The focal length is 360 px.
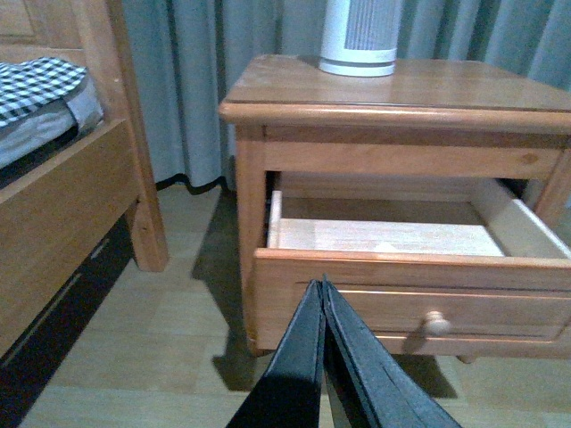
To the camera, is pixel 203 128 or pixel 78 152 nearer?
pixel 78 152

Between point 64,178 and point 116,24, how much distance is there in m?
0.278

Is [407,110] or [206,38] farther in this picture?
[206,38]

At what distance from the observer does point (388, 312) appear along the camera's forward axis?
0.369 meters

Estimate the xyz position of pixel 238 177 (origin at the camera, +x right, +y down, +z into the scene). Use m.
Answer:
(-0.060, -0.053, 0.461)

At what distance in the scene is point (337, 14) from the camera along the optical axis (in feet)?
1.785

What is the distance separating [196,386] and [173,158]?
771mm

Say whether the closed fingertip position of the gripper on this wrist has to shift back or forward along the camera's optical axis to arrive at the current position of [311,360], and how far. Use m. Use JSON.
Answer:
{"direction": "back", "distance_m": 0.032}

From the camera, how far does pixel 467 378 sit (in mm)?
639

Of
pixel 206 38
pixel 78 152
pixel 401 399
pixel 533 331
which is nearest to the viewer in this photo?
pixel 401 399

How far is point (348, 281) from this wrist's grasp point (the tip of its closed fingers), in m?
0.263

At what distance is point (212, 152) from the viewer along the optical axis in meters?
1.143

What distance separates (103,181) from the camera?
59.7 centimetres

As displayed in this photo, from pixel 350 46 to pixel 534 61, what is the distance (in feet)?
2.047

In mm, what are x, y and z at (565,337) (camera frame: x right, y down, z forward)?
(299, 126, 377)

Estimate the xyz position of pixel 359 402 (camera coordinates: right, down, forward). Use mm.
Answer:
(13, 33, 64)

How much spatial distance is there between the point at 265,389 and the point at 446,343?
386 millimetres

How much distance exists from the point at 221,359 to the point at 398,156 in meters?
0.484

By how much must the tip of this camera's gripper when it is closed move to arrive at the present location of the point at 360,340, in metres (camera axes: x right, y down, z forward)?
(0.007, 0.004, -0.027)

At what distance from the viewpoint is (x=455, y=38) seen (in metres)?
0.874

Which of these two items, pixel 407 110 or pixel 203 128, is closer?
pixel 407 110

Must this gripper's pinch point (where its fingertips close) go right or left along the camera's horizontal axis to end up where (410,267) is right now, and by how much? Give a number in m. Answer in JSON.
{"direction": "right", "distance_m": 0.112}

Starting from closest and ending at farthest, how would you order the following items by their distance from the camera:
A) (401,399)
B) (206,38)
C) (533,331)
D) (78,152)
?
(401,399) < (533,331) < (78,152) < (206,38)

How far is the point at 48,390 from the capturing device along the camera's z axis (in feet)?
1.995

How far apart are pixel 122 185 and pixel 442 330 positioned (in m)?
0.581

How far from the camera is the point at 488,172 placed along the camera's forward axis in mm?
455

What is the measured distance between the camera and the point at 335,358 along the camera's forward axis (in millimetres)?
79
